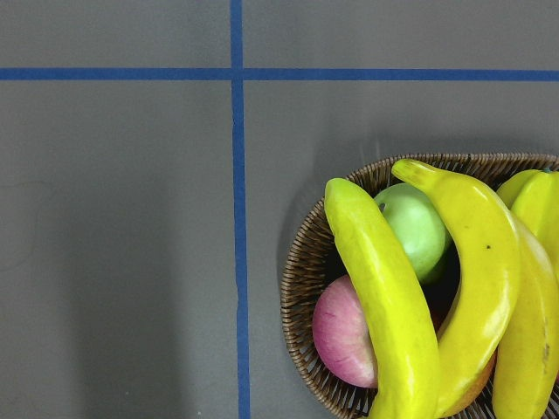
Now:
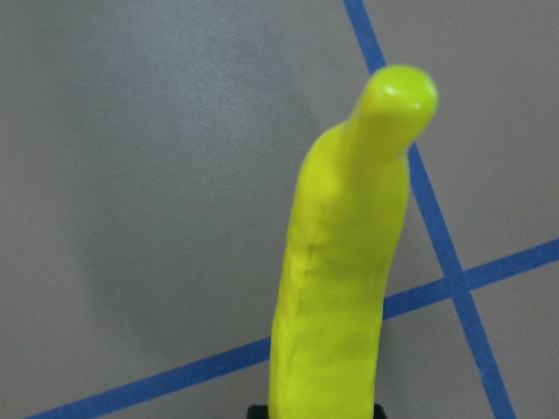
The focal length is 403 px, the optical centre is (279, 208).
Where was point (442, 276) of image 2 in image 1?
[230, 68]
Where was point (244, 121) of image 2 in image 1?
out of view
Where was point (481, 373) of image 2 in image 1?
[235, 125]
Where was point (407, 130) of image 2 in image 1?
out of view
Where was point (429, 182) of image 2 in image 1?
[241, 14]
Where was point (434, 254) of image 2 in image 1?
[230, 54]
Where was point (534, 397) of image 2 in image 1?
[259, 147]
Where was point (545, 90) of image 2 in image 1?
out of view
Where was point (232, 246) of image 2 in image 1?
[117, 14]
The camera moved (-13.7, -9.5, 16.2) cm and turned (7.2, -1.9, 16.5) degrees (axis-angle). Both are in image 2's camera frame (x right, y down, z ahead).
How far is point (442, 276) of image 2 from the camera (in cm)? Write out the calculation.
Same point in image 1: (230, 68)
Lens distortion: small
Without the rotation = (230, 68) rotated by (-7.2, 1.9, -16.5) degrees = (215, 139)
Shift in x = 215 - 442 = -227 px
Pixels from centre = 215 - 279 = -64 px
Depth = (focal length * move right - pixels from centre * move ahead) / shift = (403 * (-13.7) - (-64) * 16.2) / (-227) = (-5521.1 - (-1036.8)) / (-227) = -4484.3 / (-227) = 19.8 cm
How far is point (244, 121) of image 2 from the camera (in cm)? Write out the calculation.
Same point in image 1: out of view, so can't triangulate
Depth by eye ≈ 20.4 cm
